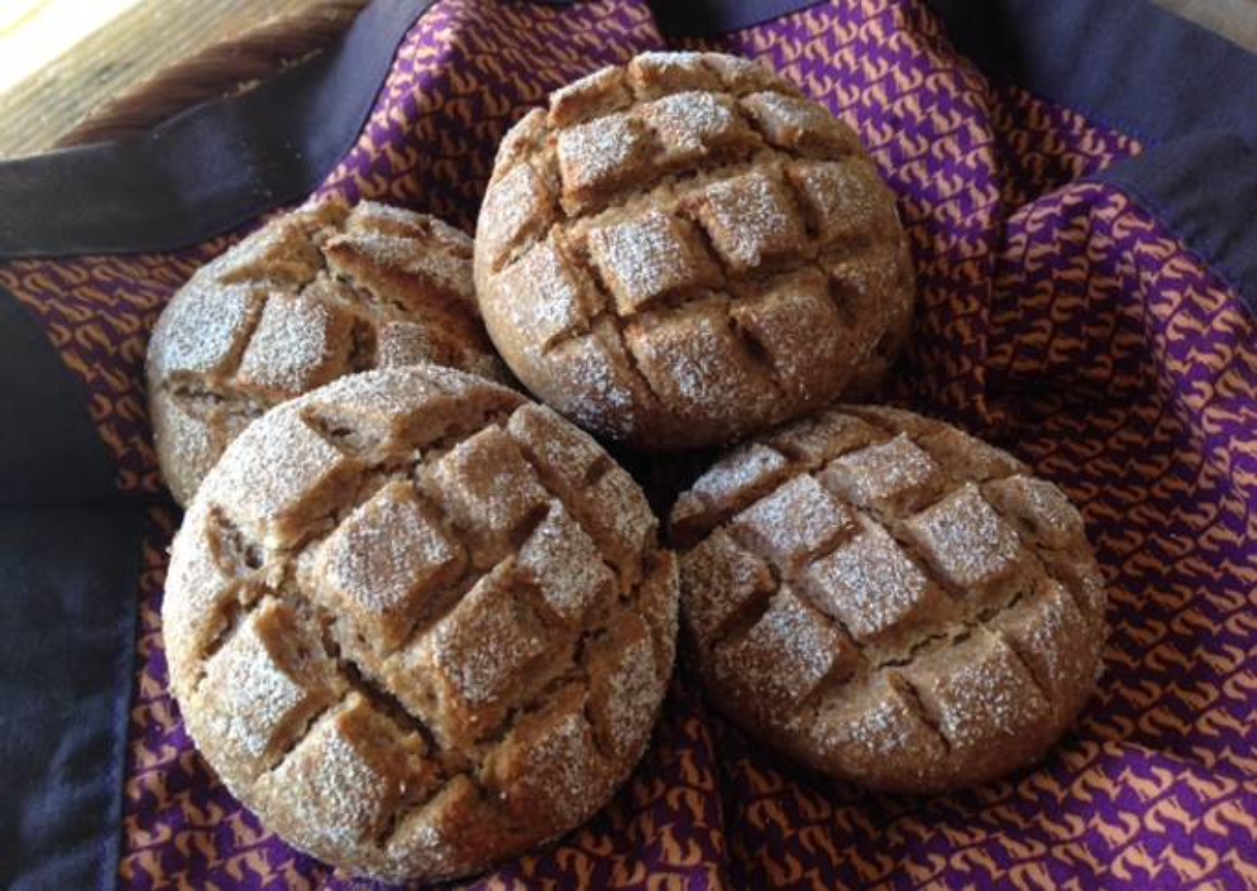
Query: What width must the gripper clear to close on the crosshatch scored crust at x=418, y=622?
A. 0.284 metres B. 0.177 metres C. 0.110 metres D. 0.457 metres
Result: C
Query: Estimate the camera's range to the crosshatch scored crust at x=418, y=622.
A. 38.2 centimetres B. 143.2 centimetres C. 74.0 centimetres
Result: A
